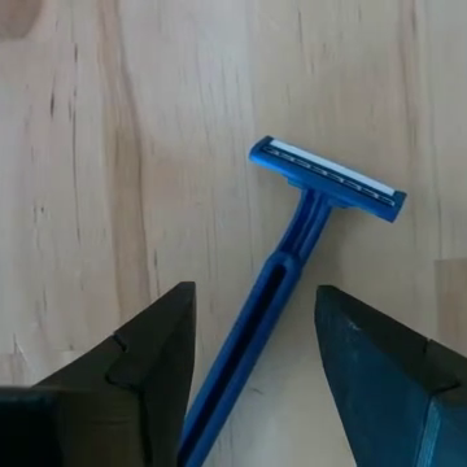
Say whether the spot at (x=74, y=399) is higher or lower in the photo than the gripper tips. Lower.
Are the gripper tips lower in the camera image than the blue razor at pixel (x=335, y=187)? Yes.
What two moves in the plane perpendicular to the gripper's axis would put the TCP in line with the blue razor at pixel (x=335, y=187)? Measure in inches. Right 0.8 inches / up 1.2 inches.
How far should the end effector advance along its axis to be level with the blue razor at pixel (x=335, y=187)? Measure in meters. 0.008 meters.
